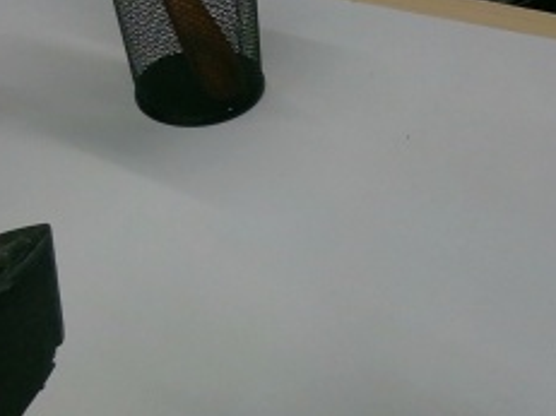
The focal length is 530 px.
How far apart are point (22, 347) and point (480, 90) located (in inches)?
12.32

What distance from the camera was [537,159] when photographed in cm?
27.7

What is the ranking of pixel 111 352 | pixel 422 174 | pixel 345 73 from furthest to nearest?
1. pixel 345 73
2. pixel 422 174
3. pixel 111 352

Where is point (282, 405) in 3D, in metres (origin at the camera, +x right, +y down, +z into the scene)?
(0.002, 0.071, 0.188)

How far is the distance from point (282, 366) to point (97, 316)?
8.0cm

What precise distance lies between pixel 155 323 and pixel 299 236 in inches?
2.98

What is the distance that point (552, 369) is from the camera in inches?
7.68

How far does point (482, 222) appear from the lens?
9.74 inches

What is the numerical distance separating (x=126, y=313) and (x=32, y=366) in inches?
5.85

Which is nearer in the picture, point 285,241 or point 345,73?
point 285,241

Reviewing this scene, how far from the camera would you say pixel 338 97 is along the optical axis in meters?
0.324

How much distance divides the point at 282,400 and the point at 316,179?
11.9 centimetres

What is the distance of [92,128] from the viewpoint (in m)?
0.309

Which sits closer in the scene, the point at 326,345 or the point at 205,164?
the point at 326,345

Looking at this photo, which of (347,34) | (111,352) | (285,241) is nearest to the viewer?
(111,352)

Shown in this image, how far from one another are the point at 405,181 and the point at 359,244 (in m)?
0.050

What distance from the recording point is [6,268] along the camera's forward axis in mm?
69

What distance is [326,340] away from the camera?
20.6 cm

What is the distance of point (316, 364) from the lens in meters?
0.199

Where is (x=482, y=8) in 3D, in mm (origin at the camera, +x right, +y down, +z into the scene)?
(175, -171, 450)

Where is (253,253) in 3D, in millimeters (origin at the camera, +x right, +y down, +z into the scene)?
(-11, 21, 238)

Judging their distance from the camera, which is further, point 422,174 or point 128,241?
point 422,174

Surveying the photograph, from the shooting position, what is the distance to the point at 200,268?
9.18 inches
